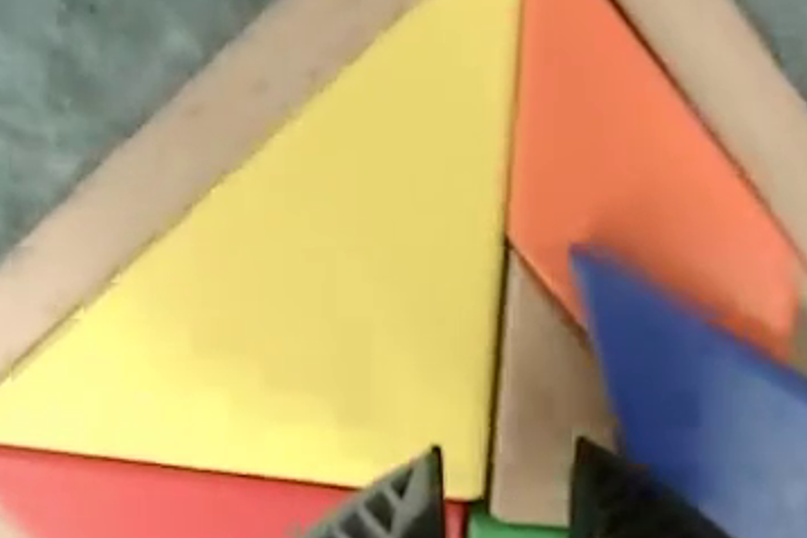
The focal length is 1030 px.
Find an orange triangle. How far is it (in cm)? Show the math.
Position in the image: (622, 152)
Edges: (516, 245), (693, 109)
Size in pixels = √((693 − 516)² + (245 − 109)²) = 223 px
Real size ≈ 2.4 cm
Depth = focal length × real size / size in pixels = 1030 × 2.4 / 223 = 11.1 cm
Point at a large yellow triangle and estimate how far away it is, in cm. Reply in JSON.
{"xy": [308, 265], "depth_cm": 11.7}
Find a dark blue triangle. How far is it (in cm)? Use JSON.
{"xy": [758, 426], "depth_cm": 11.7}
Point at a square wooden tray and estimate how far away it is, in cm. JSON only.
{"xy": [172, 181], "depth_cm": 11.6}
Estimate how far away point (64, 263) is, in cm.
11.8
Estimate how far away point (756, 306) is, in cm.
11.7
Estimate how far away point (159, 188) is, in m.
0.116
